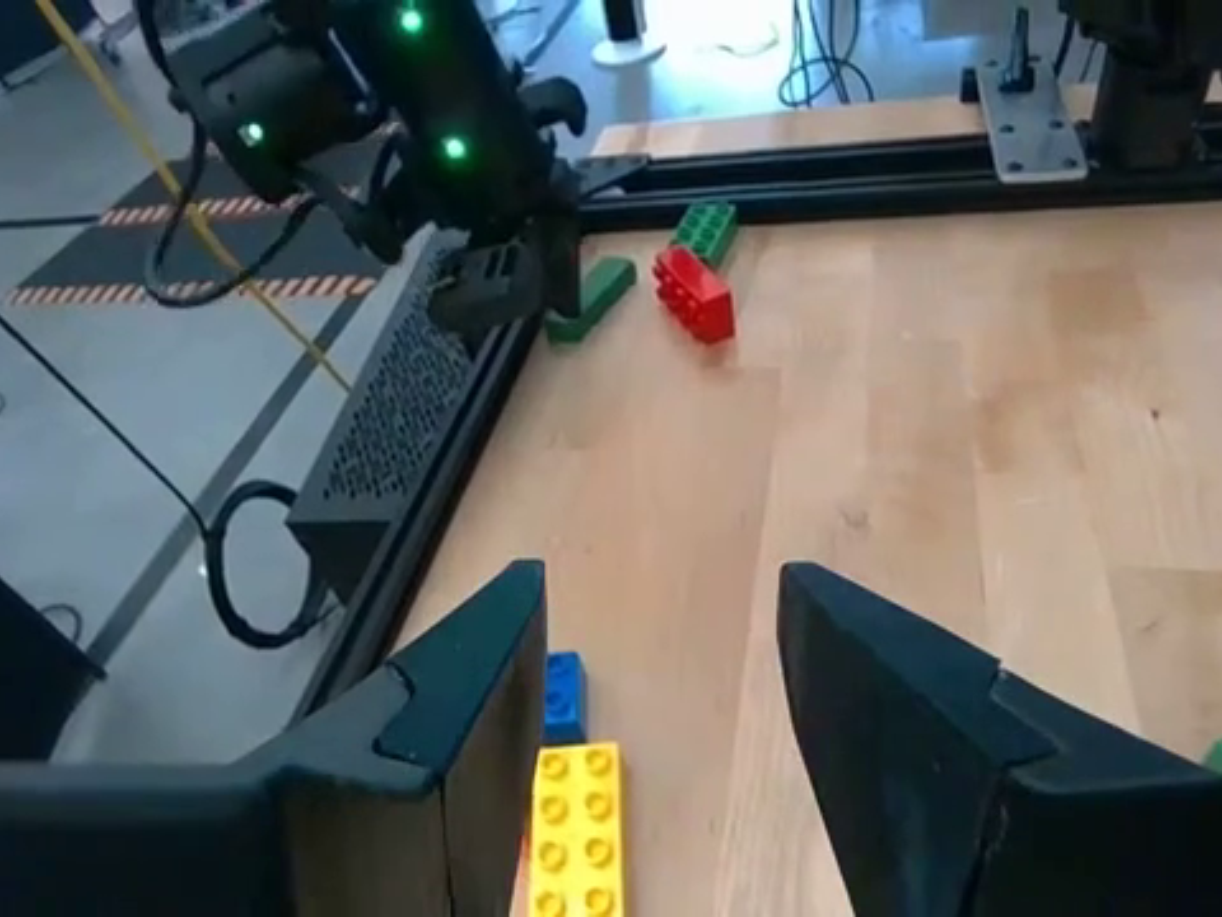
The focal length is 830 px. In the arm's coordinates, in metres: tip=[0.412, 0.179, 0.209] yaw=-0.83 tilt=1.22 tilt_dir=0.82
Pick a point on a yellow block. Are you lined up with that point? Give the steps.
Yellow block: pixel (576, 829)
Going straight down, the gripper lands: below the picture
Gap right in the picture ~ -0.057 m
Gap up in the picture ~ 0.063 m
Picture right, in the arm's axes = (cos(yaw), sin(yaw)) = (cos(-0.83), sin(-0.83)) = (0.675, -0.738)
Picture up, in the arm's axes = (-sin(yaw), cos(yaw)) = (0.738, 0.675)
Move = gap right * picture right + gap up * picture up = -0.057 * (0.675, -0.738) + 0.063 * (0.738, 0.675) = (0.008, 0.085) m
New position = tip + move = (0.412, 0.179) + (0.008, 0.085) = (0.420, 0.264) m
Distance to move = sqrt(0.008**2 + 0.085**2) = 0.085 m
Lined up (within 0.02 m)? 0.085 >= 0.02, so no
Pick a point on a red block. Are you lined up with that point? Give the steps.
Red block: pixel (696, 294)
Going straight down, the gripper lands: below the picture
Gap right in the picture ~ 0.017 m
Gap up in the picture ~ 0.354 m
Picture right, in the arm's axes = (cos(yaw), sin(yaw)) = (cos(-0.83), sin(-0.83)) = (0.675, -0.738)
Picture up, in the arm's axes = (-sin(yaw), cos(yaw)) = (0.738, 0.675)
Move = gap right * picture right + gap up * picture up = 0.017 * (0.675, -0.738) + 0.354 * (0.738, 0.675) = (0.273, 0.226) m
New position = tip + move = (0.412, 0.179) + (0.273, 0.226) = (0.685, 0.405) m
Distance to move = sqrt(0.273**2 + 0.226**2) = 0.354 m
Lined up (within 0.02 m)? 0.354 >= 0.02, so no
